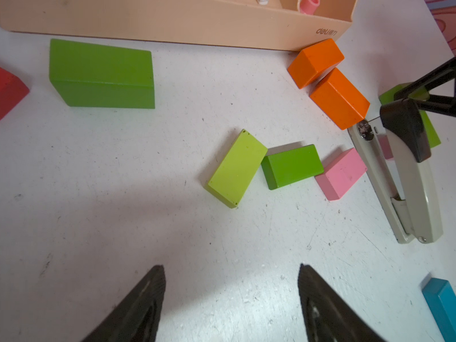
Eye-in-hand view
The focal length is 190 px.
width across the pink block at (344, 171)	3.1 centimetres
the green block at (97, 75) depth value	12.5 centimetres
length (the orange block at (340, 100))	6.2 centimetres
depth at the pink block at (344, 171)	20.1 centimetres
